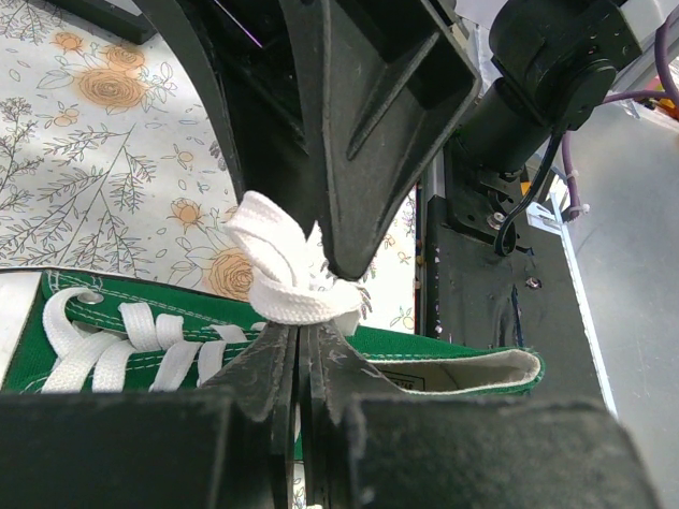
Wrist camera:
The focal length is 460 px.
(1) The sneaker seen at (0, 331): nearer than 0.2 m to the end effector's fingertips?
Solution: Yes
